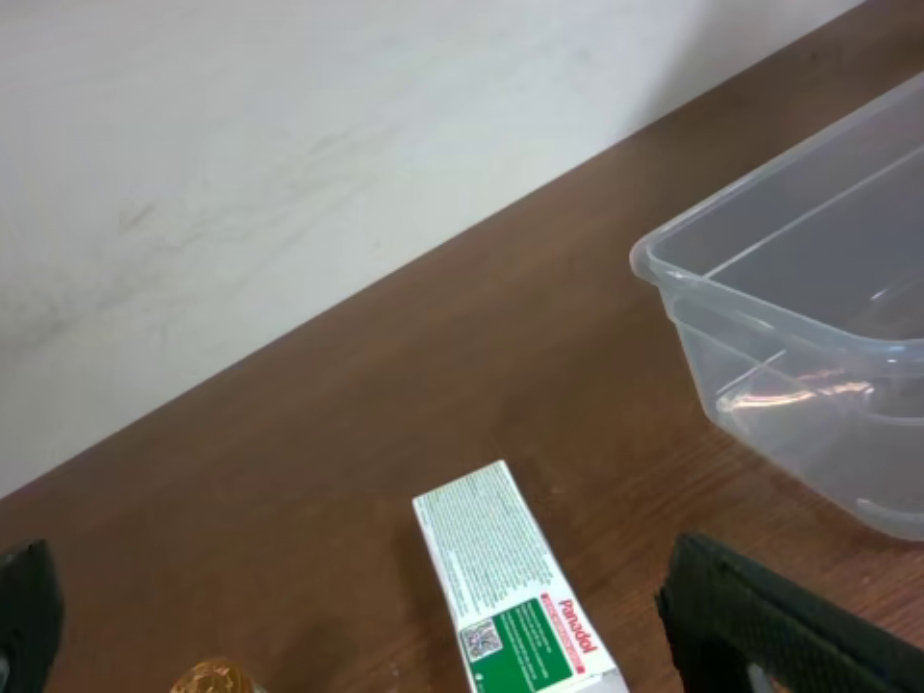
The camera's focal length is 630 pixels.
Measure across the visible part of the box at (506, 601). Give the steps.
Actual span ≈ 4.7 cm
Opposite edges: (455, 627), (560, 575)
Span in pixels = √((560 − 455)² + (627 − 575)²) = 117 px
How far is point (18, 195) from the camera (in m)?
0.533
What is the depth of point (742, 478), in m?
0.276
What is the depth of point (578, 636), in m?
0.225
